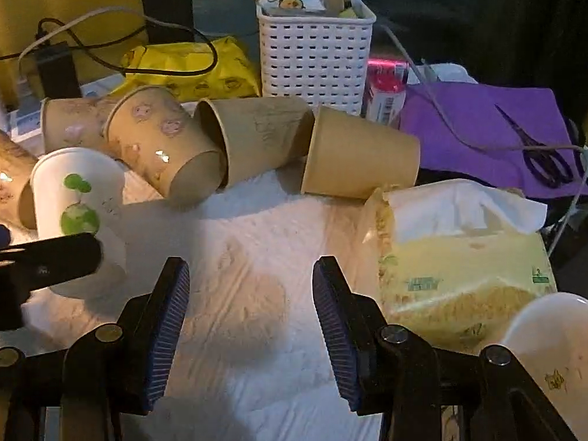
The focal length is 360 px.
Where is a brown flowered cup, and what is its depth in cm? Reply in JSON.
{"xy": [149, 128], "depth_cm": 25.9}
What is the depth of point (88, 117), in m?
0.279
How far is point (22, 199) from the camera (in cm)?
23.0
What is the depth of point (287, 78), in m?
0.315
